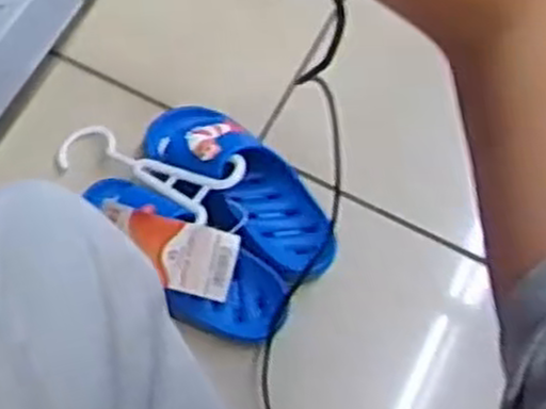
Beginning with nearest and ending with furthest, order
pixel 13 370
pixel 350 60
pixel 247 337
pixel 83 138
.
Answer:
pixel 13 370 → pixel 350 60 → pixel 247 337 → pixel 83 138

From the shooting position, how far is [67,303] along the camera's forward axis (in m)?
0.54

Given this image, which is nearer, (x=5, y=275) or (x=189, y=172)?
(x=5, y=275)

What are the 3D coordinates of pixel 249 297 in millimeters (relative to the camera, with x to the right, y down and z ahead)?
(-22, 84, 771)

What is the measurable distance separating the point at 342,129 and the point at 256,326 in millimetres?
193

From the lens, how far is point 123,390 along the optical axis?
1.757 ft

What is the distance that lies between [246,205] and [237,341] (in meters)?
0.13

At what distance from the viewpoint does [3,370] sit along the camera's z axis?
0.54 meters

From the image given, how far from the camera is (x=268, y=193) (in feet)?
2.66

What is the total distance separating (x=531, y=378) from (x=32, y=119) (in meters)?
0.69

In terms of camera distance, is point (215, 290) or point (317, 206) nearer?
point (215, 290)

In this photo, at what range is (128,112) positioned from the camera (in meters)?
0.86

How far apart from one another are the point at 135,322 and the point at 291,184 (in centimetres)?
29.2

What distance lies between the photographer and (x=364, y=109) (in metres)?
0.68

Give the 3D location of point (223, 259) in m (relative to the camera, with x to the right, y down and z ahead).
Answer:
(-0.043, 0.047, 0.731)

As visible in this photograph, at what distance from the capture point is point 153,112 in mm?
856

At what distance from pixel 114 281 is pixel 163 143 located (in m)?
0.28

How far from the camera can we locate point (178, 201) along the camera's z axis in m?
0.76

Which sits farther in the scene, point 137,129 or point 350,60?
point 137,129

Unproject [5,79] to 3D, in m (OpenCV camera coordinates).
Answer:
(-0.239, -0.113, 0.743)

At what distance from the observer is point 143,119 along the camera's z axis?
0.85 meters

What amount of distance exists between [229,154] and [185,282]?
124 millimetres

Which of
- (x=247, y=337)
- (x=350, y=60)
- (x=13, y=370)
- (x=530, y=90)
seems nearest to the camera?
(x=530, y=90)
